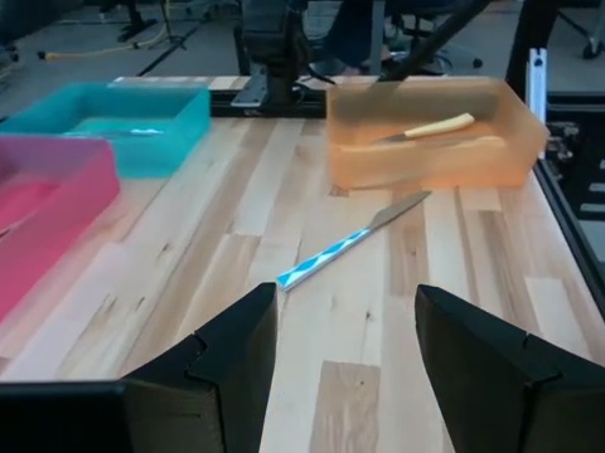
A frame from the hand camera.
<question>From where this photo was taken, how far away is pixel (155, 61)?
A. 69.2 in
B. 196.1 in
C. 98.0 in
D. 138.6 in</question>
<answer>D</answer>
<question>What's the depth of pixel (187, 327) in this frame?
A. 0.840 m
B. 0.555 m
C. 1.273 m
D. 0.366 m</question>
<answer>D</answer>
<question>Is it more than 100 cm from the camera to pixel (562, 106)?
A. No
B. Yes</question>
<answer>A</answer>
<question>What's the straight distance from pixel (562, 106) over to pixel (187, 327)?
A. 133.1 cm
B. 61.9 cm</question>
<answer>B</answer>
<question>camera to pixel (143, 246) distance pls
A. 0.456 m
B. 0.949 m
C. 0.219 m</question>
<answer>A</answer>
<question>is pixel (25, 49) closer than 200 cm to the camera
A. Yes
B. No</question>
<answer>B</answer>
